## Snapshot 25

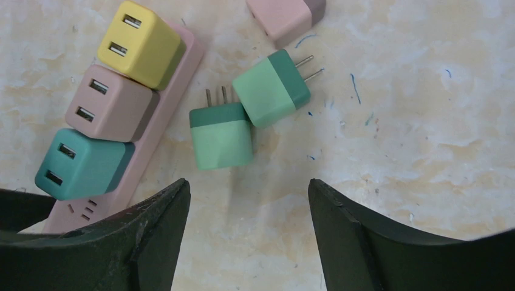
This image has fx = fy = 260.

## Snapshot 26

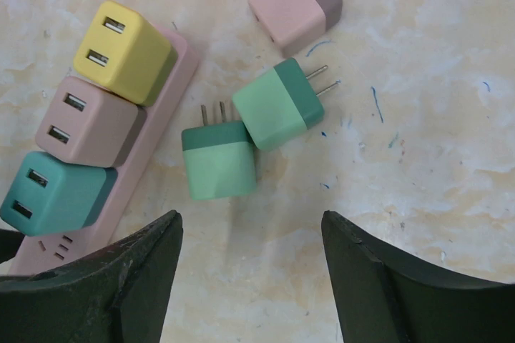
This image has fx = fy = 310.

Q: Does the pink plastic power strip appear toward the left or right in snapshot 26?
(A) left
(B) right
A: A
